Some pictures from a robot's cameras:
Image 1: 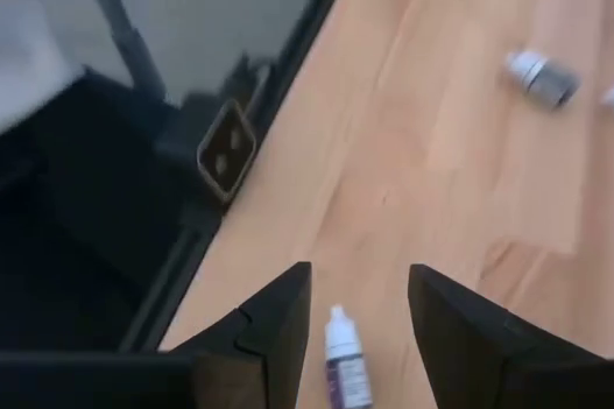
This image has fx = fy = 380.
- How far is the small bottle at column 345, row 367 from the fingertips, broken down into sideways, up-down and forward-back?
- 0.005m left; 0.069m down; 0.039m forward
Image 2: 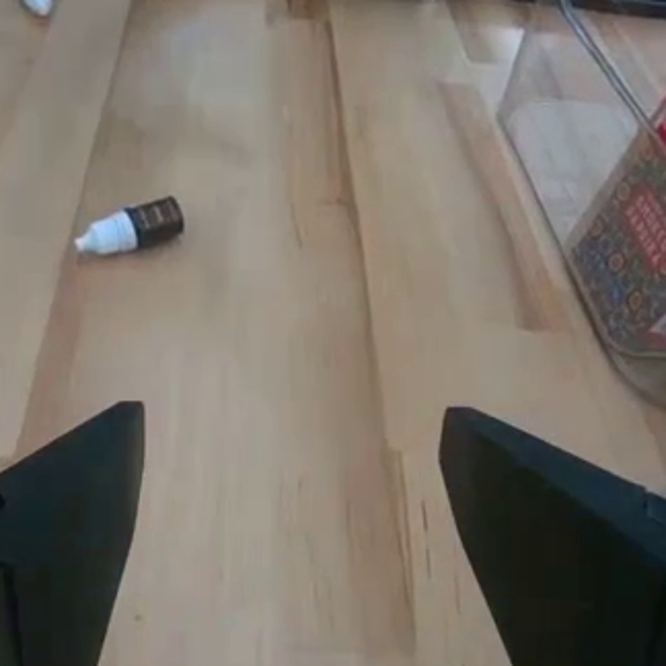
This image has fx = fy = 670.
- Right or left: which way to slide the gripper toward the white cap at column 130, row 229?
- left
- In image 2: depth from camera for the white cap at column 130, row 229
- 0.296m
